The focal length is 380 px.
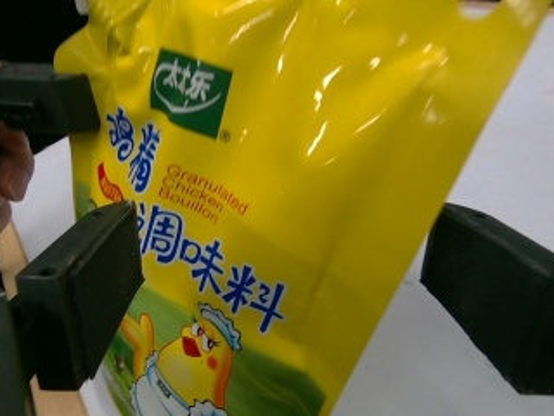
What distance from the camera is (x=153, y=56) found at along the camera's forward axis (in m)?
0.123

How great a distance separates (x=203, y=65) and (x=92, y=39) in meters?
0.059

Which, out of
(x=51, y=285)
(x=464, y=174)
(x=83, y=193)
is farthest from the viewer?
(x=464, y=174)

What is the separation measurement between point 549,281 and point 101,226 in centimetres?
8.8

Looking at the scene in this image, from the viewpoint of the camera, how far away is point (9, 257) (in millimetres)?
303

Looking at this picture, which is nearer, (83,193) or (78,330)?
(78,330)

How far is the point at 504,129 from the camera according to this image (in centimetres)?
27.8

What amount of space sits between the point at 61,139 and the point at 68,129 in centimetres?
32.1

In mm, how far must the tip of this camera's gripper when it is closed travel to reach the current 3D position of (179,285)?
39

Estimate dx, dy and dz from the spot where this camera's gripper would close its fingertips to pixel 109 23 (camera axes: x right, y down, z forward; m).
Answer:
(-0.060, -0.073, 0.018)

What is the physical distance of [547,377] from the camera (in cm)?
7.4

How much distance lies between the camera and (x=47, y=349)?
0.212 feet

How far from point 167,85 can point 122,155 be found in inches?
1.42

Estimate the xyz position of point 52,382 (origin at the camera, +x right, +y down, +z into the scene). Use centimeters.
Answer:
(-4.2, 3.2, 6.6)

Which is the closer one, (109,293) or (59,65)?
(109,293)

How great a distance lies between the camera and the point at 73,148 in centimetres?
15.5

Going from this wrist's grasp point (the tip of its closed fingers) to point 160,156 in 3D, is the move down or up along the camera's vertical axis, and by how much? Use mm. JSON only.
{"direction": "up", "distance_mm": 24}

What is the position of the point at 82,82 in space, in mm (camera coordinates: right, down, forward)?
(-74, -48, 138)

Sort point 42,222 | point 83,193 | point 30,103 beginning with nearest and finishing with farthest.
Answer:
point 30,103 < point 83,193 < point 42,222

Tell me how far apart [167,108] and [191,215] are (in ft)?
0.119

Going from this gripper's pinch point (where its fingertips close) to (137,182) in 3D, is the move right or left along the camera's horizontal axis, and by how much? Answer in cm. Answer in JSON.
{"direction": "left", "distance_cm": 5.0}

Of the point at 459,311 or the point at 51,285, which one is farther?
the point at 459,311

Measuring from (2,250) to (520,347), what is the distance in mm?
375

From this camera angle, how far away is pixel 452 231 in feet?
0.300

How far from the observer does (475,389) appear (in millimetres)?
169

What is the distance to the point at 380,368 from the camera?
18.3 cm

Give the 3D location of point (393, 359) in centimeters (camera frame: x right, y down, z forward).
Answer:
(5.6, 7.3, 18.4)
